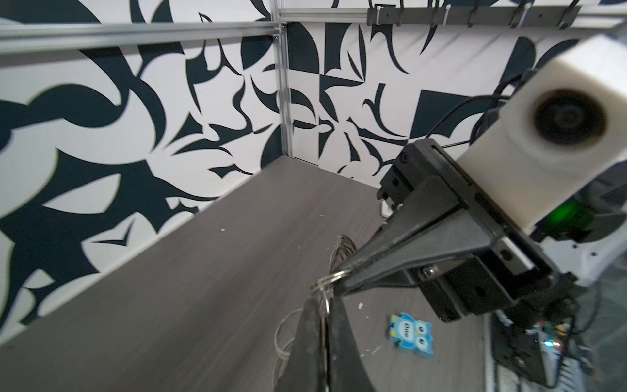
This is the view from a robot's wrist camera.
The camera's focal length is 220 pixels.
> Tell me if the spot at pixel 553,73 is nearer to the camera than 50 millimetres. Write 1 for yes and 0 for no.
0
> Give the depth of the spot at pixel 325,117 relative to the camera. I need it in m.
~0.795 metres
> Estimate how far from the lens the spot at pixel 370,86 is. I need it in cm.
~66.3 centimetres
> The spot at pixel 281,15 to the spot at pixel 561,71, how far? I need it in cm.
~79.6 centimetres
